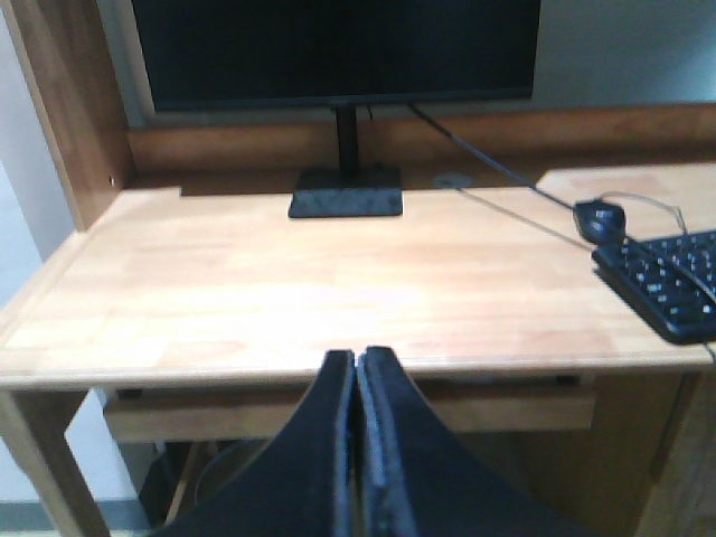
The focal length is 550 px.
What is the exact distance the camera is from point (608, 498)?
0.817m

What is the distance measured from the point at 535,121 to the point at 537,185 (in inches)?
5.58

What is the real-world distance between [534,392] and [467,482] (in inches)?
22.74

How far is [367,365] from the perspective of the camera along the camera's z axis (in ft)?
0.342

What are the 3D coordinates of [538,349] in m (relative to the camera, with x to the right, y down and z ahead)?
(0.184, 0.102, 0.569)

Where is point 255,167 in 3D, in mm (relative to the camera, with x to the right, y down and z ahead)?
(-190, -152, 1009)

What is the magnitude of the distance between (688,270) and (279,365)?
0.464m

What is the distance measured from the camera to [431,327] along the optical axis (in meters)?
0.605

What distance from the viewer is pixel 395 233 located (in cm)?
78.8

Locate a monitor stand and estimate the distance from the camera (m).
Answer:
(345,197), 0.878 m

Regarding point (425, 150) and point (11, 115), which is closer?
point (11, 115)

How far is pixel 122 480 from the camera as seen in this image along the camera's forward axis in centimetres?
113.8

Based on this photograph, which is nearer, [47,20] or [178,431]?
[178,431]

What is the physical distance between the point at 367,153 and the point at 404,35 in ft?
0.914

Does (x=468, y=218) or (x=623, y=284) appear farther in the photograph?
(x=468, y=218)

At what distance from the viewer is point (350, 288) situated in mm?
675

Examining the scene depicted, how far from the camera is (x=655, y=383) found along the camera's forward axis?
2.165 feet

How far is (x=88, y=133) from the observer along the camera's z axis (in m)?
0.842
